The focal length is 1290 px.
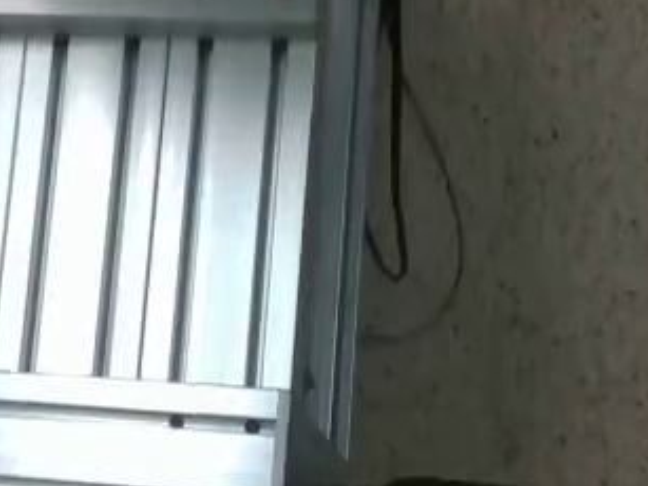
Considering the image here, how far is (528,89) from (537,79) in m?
0.01

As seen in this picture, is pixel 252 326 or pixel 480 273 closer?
pixel 252 326

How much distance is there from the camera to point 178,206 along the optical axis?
51.0 cm

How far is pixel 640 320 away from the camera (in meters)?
1.27

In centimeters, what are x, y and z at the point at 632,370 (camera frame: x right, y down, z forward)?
(29.0, 12.2, 126.2)

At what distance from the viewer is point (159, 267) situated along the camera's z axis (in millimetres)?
505

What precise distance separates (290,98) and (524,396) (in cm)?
80.4

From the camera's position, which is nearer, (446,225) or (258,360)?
(258,360)

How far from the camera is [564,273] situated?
4.222 ft

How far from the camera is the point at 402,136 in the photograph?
4.341 ft

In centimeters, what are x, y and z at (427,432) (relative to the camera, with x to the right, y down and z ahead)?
(10.0, 18.4, 126.2)

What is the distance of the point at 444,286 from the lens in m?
1.29

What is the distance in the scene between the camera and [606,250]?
128.9 cm

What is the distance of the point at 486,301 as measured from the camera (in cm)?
128.6

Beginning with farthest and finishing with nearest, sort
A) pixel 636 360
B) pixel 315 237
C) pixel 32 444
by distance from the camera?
pixel 636 360
pixel 315 237
pixel 32 444

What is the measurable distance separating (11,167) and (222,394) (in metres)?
0.13

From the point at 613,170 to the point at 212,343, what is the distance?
87.6cm

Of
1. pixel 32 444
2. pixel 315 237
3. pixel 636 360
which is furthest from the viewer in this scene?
pixel 636 360

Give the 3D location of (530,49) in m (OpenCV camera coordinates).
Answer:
(0.205, -0.193, 1.335)

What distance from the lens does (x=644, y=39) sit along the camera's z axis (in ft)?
4.35

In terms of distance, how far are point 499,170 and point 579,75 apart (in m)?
0.12

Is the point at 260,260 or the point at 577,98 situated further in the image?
the point at 577,98

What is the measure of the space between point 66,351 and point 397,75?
2.799ft
